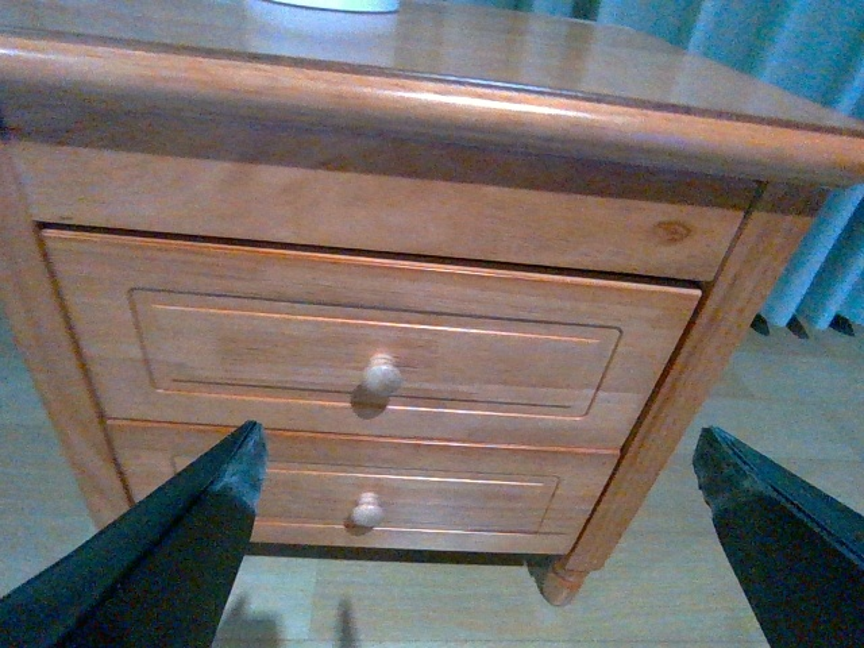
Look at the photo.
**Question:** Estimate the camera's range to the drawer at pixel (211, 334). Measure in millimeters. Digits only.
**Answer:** 321

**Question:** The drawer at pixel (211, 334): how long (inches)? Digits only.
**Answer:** 14.1

